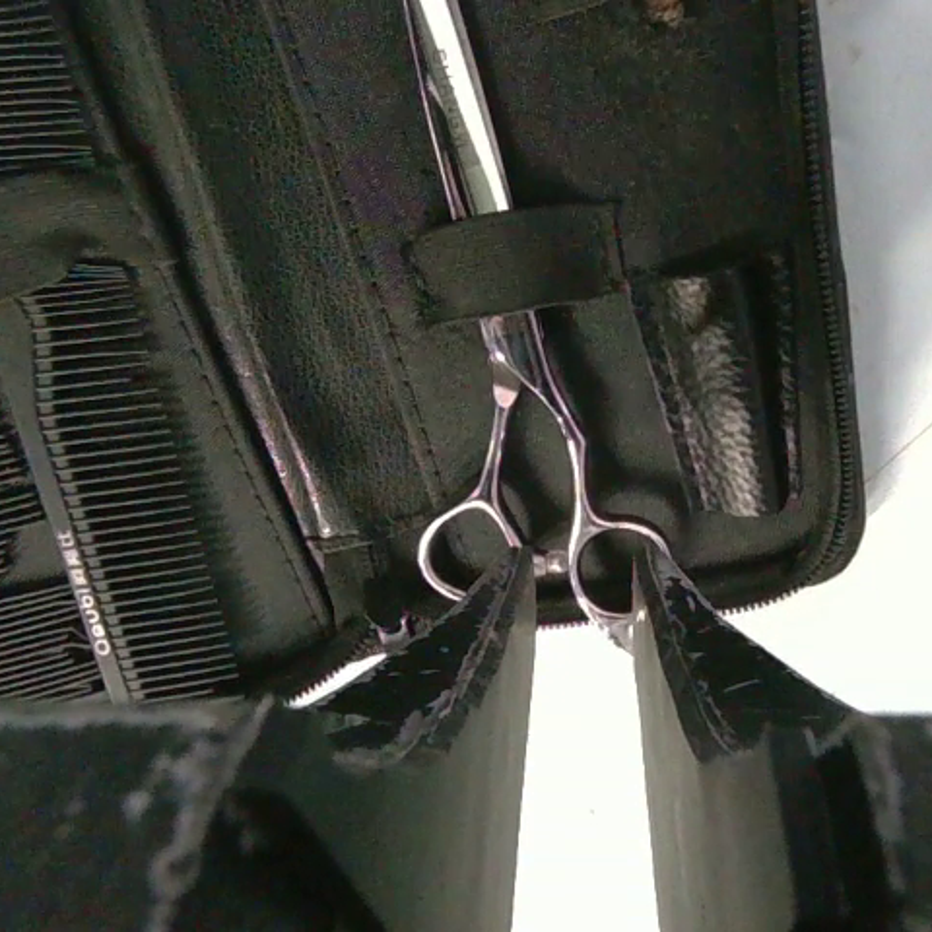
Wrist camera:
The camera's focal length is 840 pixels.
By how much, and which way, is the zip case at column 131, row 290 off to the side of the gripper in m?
0.088 to the left

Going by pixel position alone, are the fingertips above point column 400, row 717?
yes

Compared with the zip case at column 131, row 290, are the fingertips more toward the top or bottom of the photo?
bottom

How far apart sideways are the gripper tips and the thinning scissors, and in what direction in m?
0.024 to the left

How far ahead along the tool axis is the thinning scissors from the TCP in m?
0.065

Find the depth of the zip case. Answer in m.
0.161

